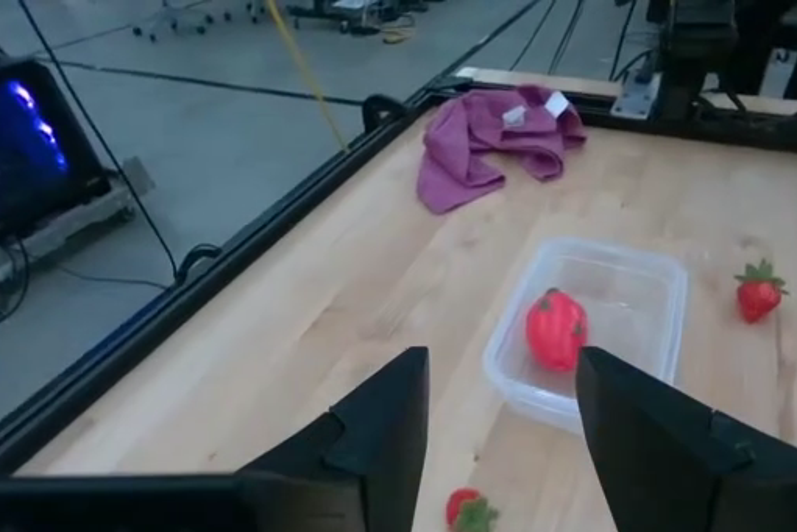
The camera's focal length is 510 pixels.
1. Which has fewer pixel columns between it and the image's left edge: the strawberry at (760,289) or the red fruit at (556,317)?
the red fruit
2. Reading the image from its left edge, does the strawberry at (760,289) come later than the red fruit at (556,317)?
yes
